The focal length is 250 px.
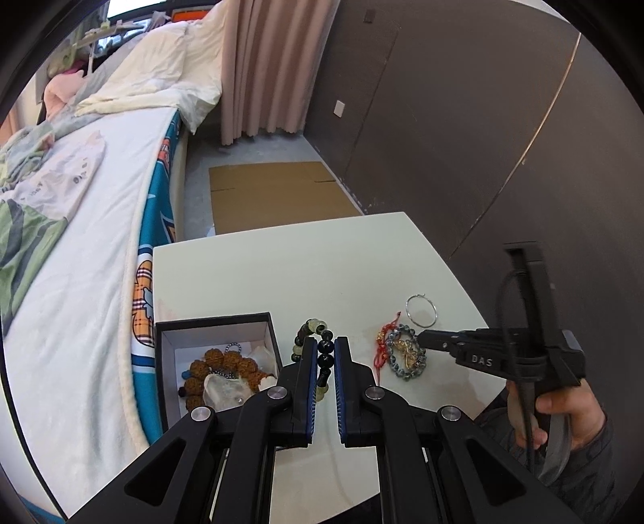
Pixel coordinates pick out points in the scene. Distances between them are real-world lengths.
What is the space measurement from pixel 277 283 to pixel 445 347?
0.207m

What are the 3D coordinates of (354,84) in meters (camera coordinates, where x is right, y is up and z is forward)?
(0.163, 1.027, 0.999)

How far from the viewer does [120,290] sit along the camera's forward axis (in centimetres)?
23.2

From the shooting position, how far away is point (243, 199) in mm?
1074

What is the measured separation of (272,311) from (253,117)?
1.520m

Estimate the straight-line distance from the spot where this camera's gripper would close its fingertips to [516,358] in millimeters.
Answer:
143

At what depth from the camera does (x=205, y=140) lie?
1.352 metres

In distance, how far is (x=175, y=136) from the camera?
0.658 meters

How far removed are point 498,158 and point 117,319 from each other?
90.4 centimetres

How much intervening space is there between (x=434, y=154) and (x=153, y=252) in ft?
2.875

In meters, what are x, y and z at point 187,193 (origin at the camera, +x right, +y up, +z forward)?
(-0.662, 0.423, 1.023)

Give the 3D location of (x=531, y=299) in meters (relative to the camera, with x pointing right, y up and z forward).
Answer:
(0.157, -0.015, 0.138)

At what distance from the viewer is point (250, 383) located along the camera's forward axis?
0.637 ft

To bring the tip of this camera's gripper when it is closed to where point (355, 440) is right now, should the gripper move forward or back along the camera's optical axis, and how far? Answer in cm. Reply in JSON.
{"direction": "back", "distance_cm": 6.9}

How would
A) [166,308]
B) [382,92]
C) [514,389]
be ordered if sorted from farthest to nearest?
[382,92], [166,308], [514,389]

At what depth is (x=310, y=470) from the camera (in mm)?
183

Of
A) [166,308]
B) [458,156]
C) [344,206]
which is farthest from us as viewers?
[344,206]

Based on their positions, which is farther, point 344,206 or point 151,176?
point 344,206

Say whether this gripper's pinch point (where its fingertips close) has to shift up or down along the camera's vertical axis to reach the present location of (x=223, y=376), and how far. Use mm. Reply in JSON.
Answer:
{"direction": "down", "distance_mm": 51}

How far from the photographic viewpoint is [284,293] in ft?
0.974

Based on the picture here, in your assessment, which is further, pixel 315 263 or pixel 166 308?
pixel 315 263

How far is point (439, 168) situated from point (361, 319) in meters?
0.716

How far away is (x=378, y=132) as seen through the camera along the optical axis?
960mm

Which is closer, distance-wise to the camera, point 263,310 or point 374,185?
point 263,310

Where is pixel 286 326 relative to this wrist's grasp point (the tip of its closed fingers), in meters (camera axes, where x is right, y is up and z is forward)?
(-0.041, -0.017, 0.142)

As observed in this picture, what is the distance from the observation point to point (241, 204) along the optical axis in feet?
3.450

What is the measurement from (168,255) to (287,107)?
1.559 metres
